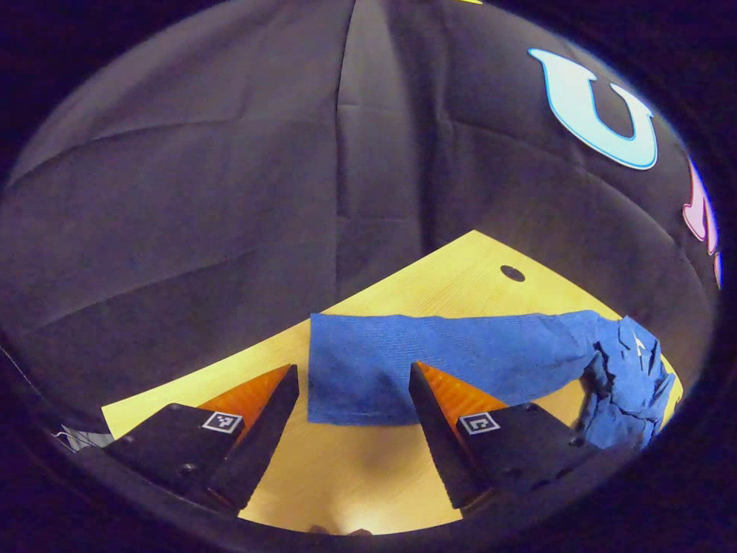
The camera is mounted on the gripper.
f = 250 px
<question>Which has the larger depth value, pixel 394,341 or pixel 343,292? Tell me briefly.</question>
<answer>Looks like pixel 343,292.</answer>
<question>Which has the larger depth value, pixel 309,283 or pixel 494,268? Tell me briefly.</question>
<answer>Looks like pixel 309,283.</answer>
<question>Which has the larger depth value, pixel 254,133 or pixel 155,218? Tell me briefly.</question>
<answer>Looks like pixel 254,133.</answer>
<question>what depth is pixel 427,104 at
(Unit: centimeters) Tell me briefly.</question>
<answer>It's roughly 40.0 cm from the lens.</answer>
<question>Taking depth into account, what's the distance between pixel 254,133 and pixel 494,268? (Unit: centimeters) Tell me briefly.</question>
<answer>Roughly 57.7 cm.</answer>
